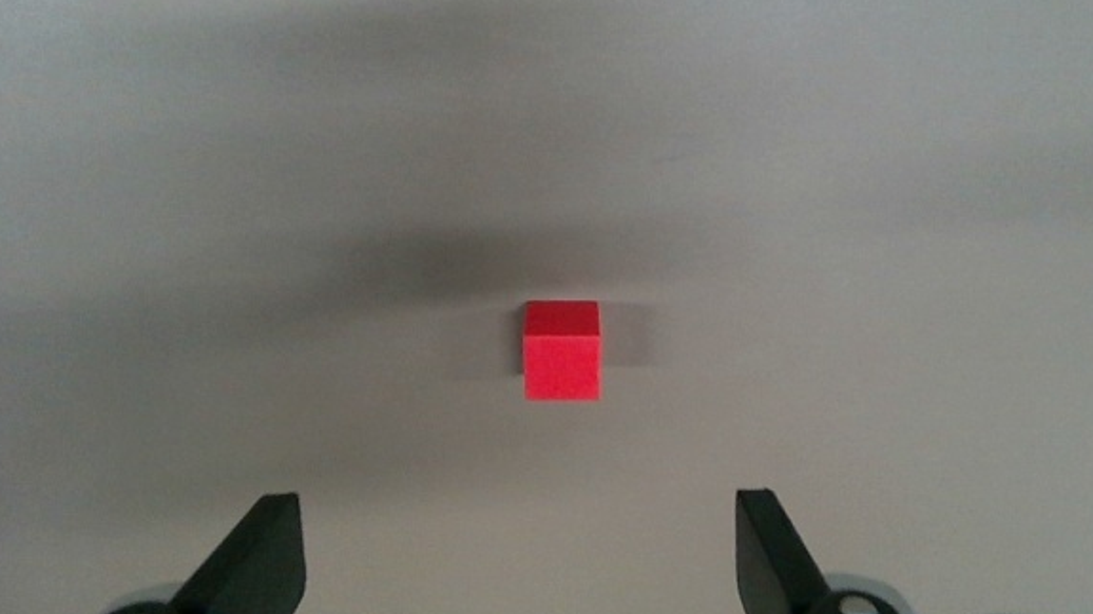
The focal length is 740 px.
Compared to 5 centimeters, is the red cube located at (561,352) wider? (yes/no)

no

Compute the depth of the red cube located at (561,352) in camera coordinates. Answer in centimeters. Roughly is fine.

33 centimeters

